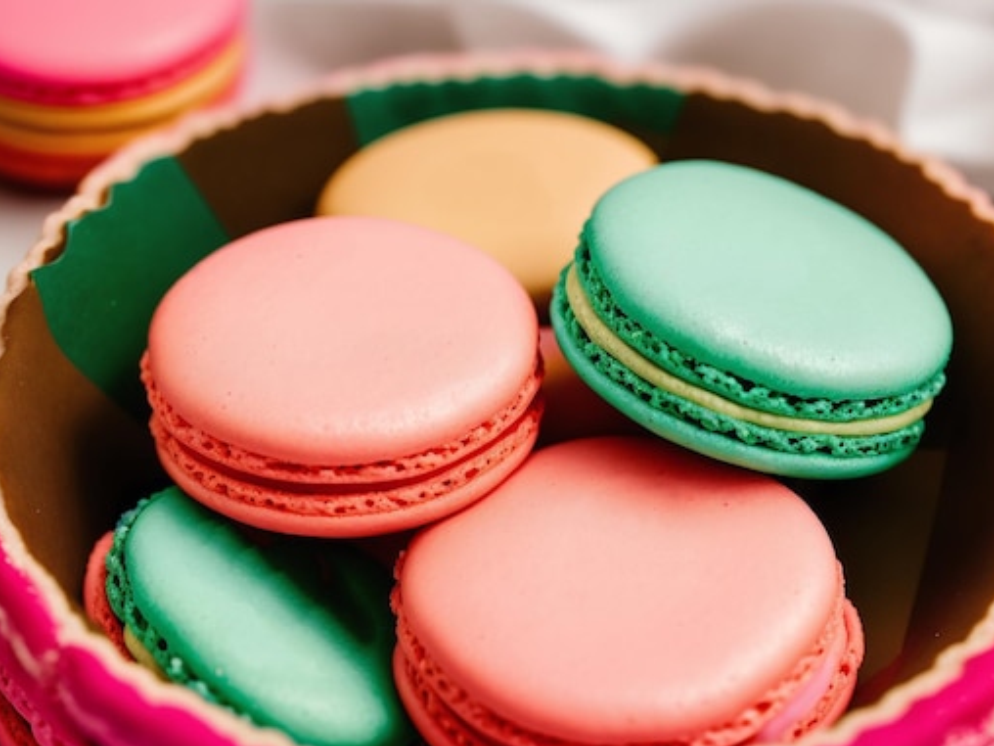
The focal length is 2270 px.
### Estimate the green macaron seen at (752, 322)'s real width, not how big it looks in the image. A rough figure will do.
about 4 centimeters

### What is the direct line distance between the macaron seen at (621, 617) and the green macaron seen at (752, 322)? A rough figure will do.
about 3 centimeters

